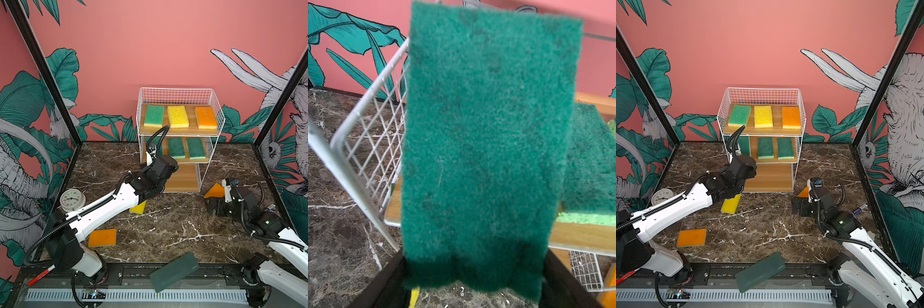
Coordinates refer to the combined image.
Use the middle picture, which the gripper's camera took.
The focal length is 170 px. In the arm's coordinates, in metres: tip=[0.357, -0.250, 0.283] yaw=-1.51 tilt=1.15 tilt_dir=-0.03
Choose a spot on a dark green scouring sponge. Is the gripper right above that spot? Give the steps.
Dark green scouring sponge: pixel (486, 139)
Spot straight below the gripper: (441, 283)
Error right in the image ≈ -0.004 m
Error up in the image ≈ 0.024 m
Image right, in the arm's axes = (cos(yaw), sin(yaw)) = (cos(-1.51), sin(-1.51)) = (0.061, -0.998)
Image up, in the arm's axes = (-sin(yaw), cos(yaw)) = (0.998, 0.061)
Move = error right * image right + error up * image up = -0.004 * (0.061, -0.998) + 0.024 * (0.998, 0.061) = (0.024, 0.005) m
New position = tip + move = (0.357, -0.250) + (0.024, 0.005) = (0.381, -0.245) m
Distance to move = sqrt(0.024^2 + 0.005^2) = 0.025 m
Lined up (within 0.02 m)? 0.025 >= 0.02, so no
